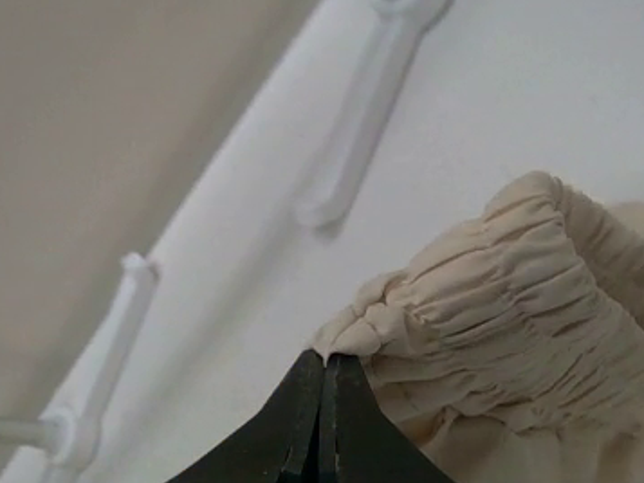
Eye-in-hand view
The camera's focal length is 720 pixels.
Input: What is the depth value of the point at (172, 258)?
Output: Approximately 660 millimetres
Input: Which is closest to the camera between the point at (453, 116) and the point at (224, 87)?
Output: The point at (453, 116)
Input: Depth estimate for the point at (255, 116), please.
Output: Approximately 629 millimetres
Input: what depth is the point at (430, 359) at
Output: Approximately 147 millimetres
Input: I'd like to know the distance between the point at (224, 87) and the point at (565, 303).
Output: Approximately 533 millimetres
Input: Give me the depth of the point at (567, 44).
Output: Approximately 420 millimetres
